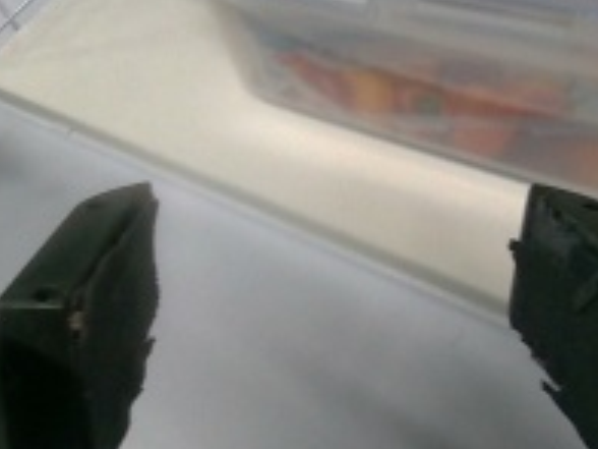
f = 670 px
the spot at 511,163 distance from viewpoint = 17.1 cm
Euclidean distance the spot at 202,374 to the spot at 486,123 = 9.9 cm
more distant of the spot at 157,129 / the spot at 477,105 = the spot at 157,129
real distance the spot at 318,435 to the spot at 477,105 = 8.9 cm
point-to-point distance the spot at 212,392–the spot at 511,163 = 9.9 cm
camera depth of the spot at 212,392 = 17.9 cm
